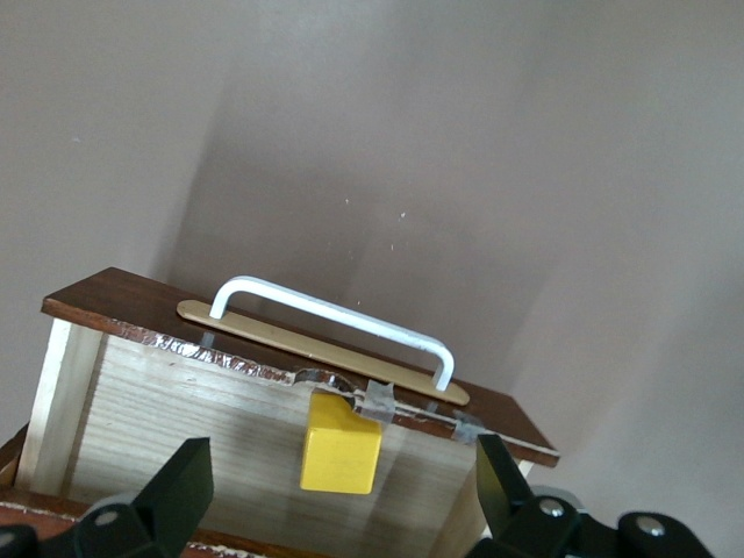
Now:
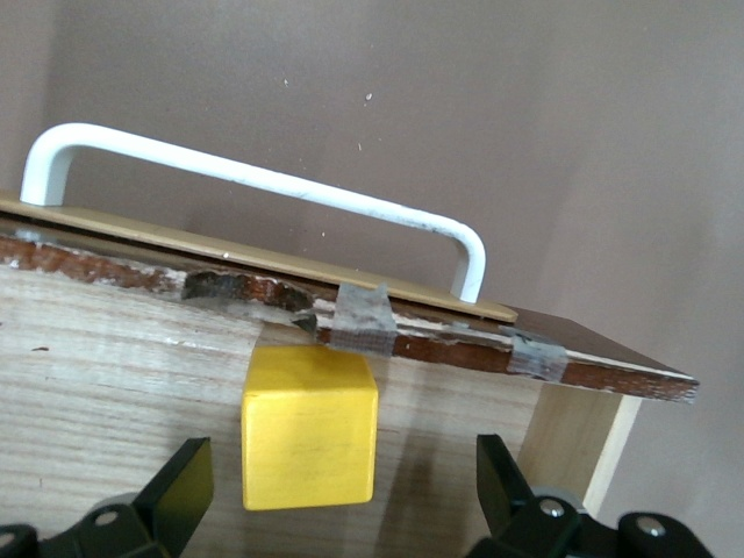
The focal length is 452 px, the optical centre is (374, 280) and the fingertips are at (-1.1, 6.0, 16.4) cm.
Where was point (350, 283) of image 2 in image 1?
[374, 377]
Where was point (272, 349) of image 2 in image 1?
[323, 396]
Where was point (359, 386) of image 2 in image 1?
[372, 431]
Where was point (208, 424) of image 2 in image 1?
[276, 433]
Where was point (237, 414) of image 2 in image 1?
[295, 429]
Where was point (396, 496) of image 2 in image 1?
[385, 492]
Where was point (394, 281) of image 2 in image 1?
[399, 371]
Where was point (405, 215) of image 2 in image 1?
[410, 340]
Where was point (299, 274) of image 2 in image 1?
[348, 369]
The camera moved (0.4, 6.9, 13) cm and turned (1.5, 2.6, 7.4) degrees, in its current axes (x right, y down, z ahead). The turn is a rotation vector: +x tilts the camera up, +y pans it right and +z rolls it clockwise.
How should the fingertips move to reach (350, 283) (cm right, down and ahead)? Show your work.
Match in image 1: (374, 377)
Lens distortion: small
With the camera's turn undone = (374, 377) rotated by (-1.5, -2.6, -7.4) degrees = (367, 390)
Disparity in y = 390 − 283 = 107 px
Pixels from centre = 390 − 280 = 110 px
Depth = (focal length × move down − pixels from centre × move ahead) / disparity = (452 × 6.9 − 110 × 13) / 107 = (3118.8 − 1430) / 107 = 1688.8 / 107 = 15.8 cm
Right of the camera = (x − centre x) × depth / focal length = (350 − 374) × 15.8 / 452 = -0.8 cm
Down from the camera = (y − centre y) × depth / focal length = (283 − 280) × 15.8 / 452 = 0.1 cm
Offset = (right, down, depth) − fingertips = (-0.8, 0.1, 15.8) − (-1.1, 6.0, 16.4) = (0.3, -5.9, -0.6) cm
If I closed now, would that point be between the fingertips? no
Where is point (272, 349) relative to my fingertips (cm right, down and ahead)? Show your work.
Match in image 1: (323, 396)
Lens distortion: small
With the camera's turn undone = (323, 396) rotated by (-1.5, -2.6, -7.4) degrees = (318, 416)
Disparity in y = 416 − 349 = 67 px
Pixels from centre = 416 − 280 = 136 px
Depth = (focal length × move down − pixels from centre × move ahead) / disparity = (452 × 6.9 − 136 × 13) / 67 = (3118.8 − 1768) / 67 = 1350.8 / 67 = 20.2 cm
Right of the camera = (x − centre x) × depth / focal length = (272 − 374) × 20.2 / 452 = -4.6 cm
Down from the camera = (y − centre y) × depth / focal length = (349 − 280) × 20.2 / 452 = 3.1 cm
Offset = (right, down, depth) − fingertips = (-4.6, 3.1, 20.2) − (-1.1, 6.0, 16.4) = (-3.5, -2.9, 3.8) cm
If I closed now, would that point be between the fingertips? no
